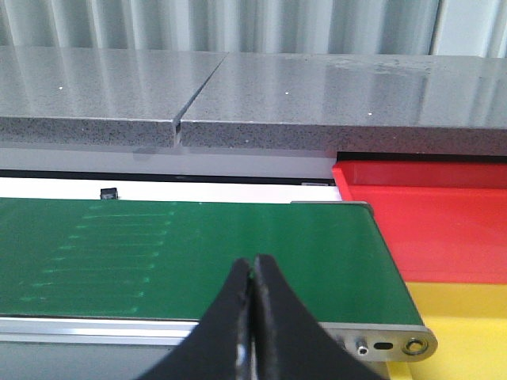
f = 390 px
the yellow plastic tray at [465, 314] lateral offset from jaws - 7 inches right
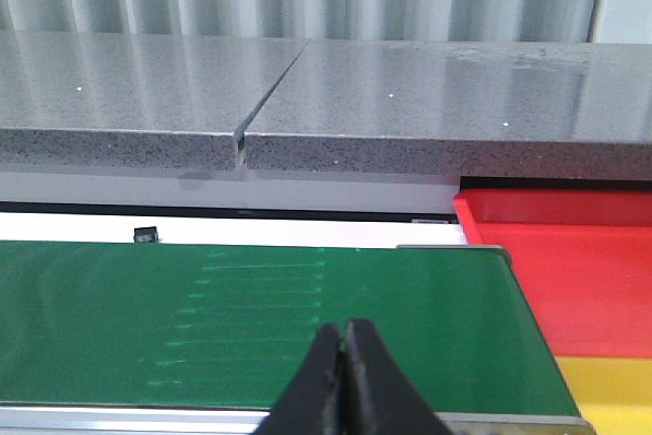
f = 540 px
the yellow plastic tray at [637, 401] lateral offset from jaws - 7 inches right
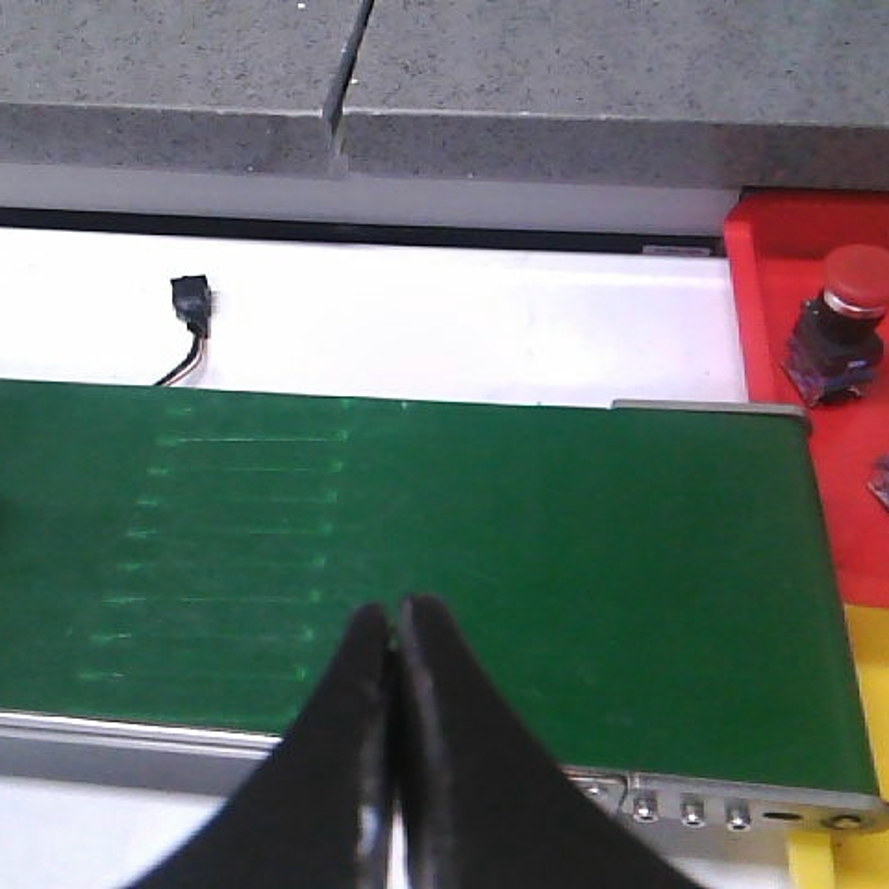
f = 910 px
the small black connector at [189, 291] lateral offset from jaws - 5 inches left
